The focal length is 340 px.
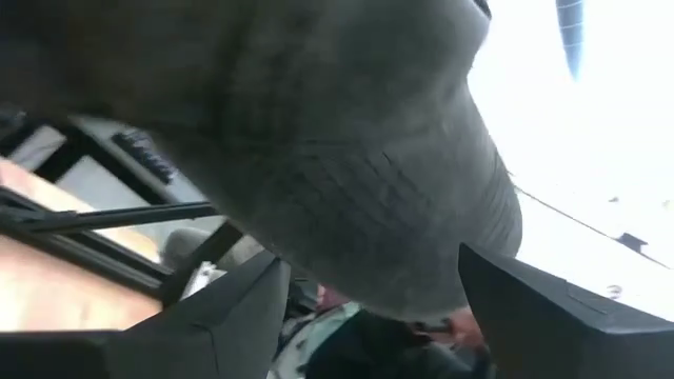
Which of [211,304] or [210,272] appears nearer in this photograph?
[211,304]

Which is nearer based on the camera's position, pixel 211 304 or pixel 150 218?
pixel 211 304

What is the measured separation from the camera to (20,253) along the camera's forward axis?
0.437 m

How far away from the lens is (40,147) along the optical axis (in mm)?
679

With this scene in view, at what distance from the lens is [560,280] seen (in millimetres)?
75

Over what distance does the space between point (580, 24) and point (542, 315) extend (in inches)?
86.89

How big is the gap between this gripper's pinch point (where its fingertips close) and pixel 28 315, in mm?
473

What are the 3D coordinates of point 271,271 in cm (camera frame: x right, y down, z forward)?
(-1.7, 2.0, 8.6)

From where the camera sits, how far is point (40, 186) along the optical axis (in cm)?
53.6

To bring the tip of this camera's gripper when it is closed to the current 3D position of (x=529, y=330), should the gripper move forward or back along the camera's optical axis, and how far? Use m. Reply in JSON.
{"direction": "back", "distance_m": 0.037}

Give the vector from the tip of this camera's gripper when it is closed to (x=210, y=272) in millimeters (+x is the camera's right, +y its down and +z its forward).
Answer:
(-244, 124, 505)

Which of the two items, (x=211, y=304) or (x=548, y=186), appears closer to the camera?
(x=211, y=304)

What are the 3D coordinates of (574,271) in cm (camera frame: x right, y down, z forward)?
(154.1, 51.4, 221.6)

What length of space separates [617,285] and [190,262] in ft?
8.037

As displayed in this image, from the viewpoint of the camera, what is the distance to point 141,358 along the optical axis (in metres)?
0.041

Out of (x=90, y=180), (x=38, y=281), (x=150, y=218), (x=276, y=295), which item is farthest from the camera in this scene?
(x=90, y=180)

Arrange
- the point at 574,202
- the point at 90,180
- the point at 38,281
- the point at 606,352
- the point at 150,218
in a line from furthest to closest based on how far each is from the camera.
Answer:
1. the point at 574,202
2. the point at 90,180
3. the point at 150,218
4. the point at 38,281
5. the point at 606,352

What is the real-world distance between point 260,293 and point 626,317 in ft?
0.234

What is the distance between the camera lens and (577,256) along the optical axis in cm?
222.9

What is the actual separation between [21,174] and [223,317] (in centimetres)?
66.1

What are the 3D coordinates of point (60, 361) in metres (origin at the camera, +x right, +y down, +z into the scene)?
(-0.030, 0.018, 0.036)

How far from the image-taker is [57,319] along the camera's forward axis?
40.9cm

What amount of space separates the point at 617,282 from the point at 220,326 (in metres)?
2.659

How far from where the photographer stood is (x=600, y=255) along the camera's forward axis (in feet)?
7.036

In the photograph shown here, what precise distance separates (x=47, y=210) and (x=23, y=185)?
0.223ft

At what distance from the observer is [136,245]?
62.4 cm

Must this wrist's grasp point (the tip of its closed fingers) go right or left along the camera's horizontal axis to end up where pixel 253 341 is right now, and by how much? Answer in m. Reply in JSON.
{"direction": "left", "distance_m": 0.029}
